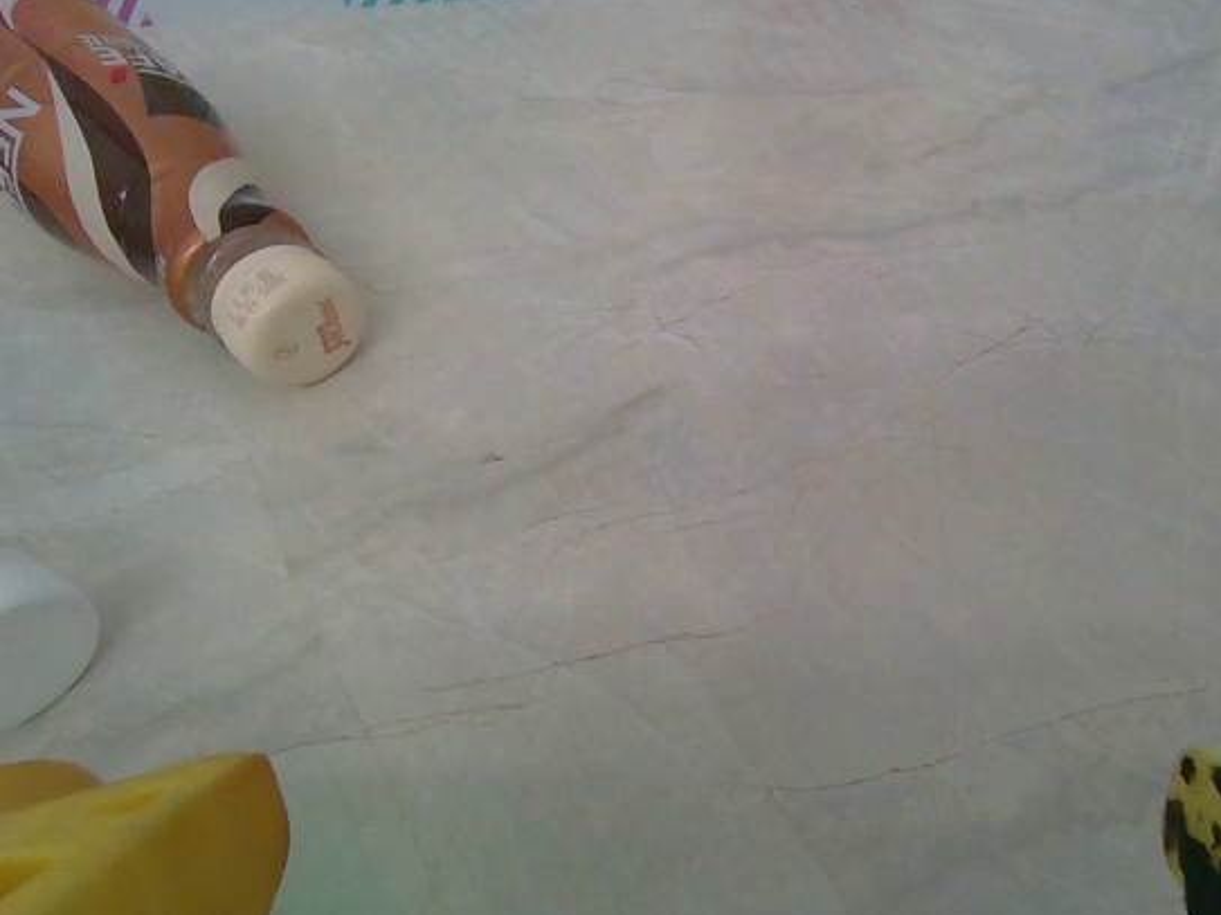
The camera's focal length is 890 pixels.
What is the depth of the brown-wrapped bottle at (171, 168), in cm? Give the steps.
Real span ≈ 4.9 cm
Opposite edges: (97, 254), (217, 117)
Apparent span = √((217 - 97)² + (254 - 117)²) = 182 px
Distance = focal length · real span / apparent span = 890 · 4.9 / 182 = 24.0 cm
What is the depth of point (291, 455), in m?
0.213
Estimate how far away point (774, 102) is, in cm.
30.9
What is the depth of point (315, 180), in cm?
29.0
